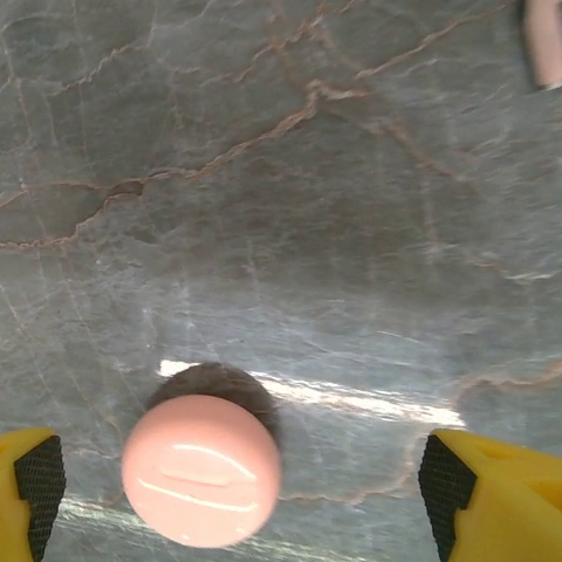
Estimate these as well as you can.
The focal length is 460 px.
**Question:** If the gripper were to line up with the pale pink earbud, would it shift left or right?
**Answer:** Right.

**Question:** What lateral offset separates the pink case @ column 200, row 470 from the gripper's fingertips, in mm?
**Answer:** Left by 12 mm.

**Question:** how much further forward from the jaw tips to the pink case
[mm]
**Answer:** 27 mm.

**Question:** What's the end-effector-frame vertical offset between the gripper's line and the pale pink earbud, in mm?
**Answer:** Up by 75 mm.

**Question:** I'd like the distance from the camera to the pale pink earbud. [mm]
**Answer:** 106 mm.

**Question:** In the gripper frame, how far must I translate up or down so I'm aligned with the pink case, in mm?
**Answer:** Down by 37 mm.

